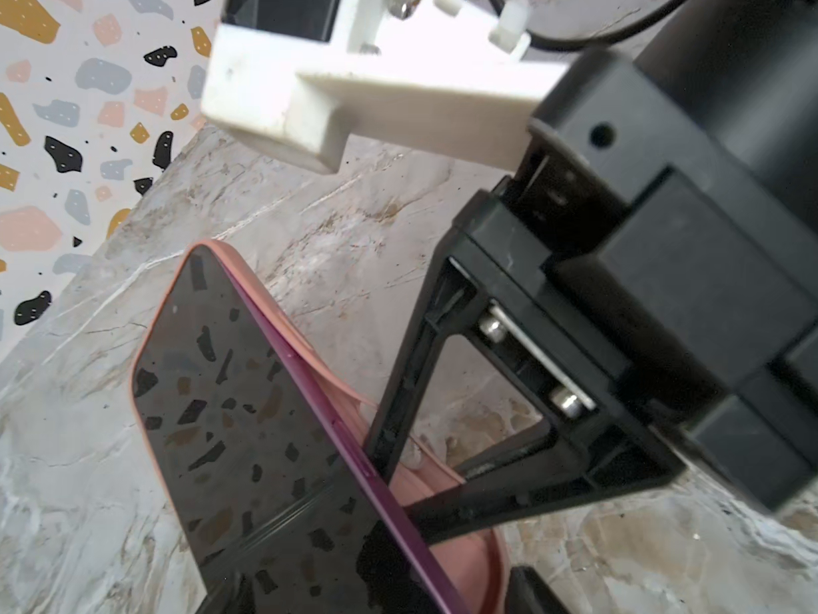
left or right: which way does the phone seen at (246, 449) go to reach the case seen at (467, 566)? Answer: Right
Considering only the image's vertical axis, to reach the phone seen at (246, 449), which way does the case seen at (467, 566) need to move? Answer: Up
